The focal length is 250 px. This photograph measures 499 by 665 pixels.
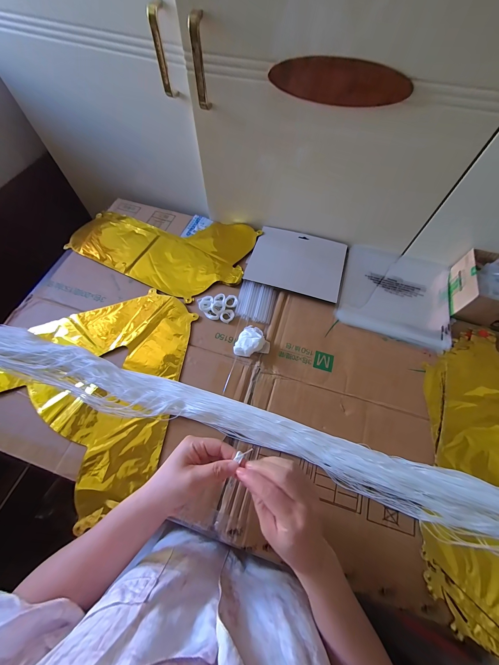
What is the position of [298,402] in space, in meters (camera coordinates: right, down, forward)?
(0.081, 0.117, 0.426)

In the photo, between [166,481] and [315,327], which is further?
[315,327]

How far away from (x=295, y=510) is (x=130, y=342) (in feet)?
1.225

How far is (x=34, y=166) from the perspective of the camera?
0.783m

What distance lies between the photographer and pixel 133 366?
1.479 feet

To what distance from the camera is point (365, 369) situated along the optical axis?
17.66 inches

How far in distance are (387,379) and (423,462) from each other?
131mm

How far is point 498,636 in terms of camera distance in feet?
1.030

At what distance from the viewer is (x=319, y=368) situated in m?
0.452

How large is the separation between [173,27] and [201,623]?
0.740 metres

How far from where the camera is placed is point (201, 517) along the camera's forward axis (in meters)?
0.362

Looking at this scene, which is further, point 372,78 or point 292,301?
point 292,301

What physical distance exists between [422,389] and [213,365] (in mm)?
368

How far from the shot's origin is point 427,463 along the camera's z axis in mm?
384

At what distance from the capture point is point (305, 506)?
249 millimetres

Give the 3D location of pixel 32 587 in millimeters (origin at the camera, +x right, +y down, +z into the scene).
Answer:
(-232, 273, 271)

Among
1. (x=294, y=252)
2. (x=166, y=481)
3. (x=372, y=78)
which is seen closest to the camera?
(x=166, y=481)

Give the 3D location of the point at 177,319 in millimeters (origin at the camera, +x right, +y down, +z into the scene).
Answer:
(-137, -24, 485)

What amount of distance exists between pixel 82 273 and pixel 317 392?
0.535 meters

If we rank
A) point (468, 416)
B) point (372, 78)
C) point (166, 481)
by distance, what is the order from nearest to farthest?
point (166, 481) → point (372, 78) → point (468, 416)

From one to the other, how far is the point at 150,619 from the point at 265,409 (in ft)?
0.854

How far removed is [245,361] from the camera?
0.455 m

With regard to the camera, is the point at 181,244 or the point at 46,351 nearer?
the point at 46,351
